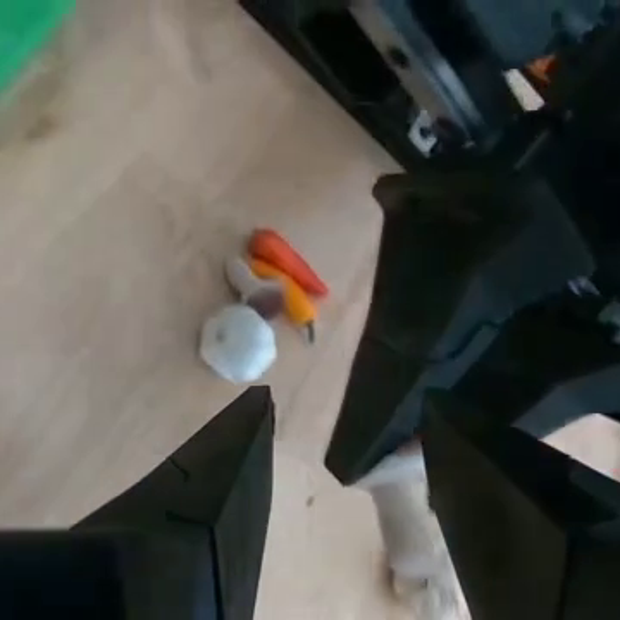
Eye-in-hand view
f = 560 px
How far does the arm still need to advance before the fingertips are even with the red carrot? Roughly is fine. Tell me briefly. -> Roughly 19 cm ahead of the tips.
